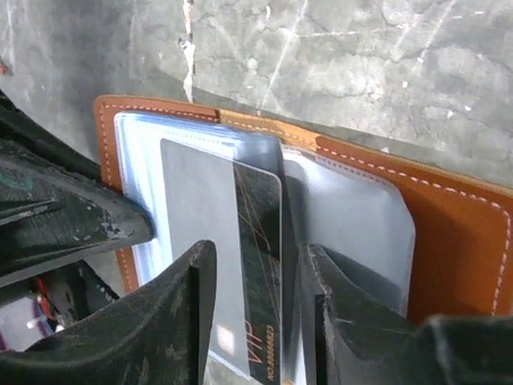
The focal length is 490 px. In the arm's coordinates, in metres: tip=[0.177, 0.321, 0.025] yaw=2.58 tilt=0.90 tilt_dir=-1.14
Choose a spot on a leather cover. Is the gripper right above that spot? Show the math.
Leather cover: at (470, 212)
Spot straight below the gripper: (261, 252)
Offset right in the picture ~ 0.055 m
Offset up in the picture ~ 0.030 m
Picture right, in the arm's axes = (cos(yaw), sin(yaw)) = (cos(2.58), sin(2.58)) = (-0.846, 0.533)
Picture up, in the arm's axes = (-sin(yaw), cos(yaw)) = (-0.533, -0.846)
Move = offset right * picture right + offset up * picture up = 0.055 * (-0.846, 0.533) + 0.030 * (-0.533, -0.846) = (-0.063, 0.004) m
Goal = tip + move = (0.177, 0.321) + (-0.063, 0.004) = (0.114, 0.325) m
Length of the move = sqrt((-0.063)**2 + 0.004**2) = 0.063 m
Lined up (within 0.02 m)? 0.063 >= 0.02, so no
